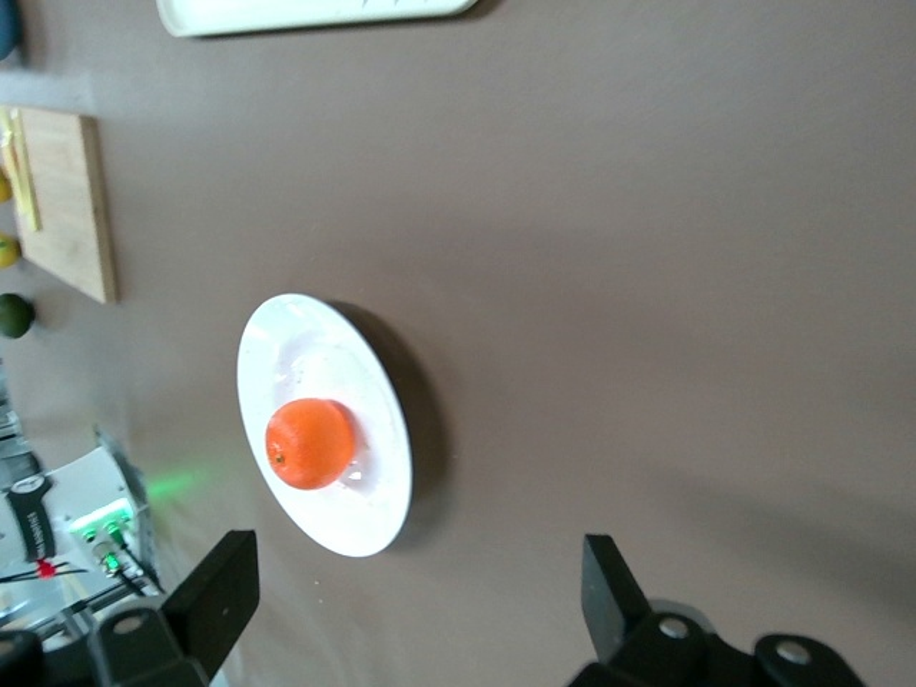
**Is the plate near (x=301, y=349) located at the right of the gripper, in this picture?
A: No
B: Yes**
A

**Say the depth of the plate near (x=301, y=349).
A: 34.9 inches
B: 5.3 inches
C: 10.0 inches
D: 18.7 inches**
D

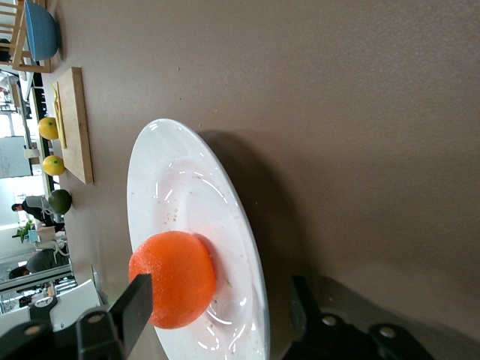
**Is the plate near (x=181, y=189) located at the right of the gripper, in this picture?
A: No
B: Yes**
A

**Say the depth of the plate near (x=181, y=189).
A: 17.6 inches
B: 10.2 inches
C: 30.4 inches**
B

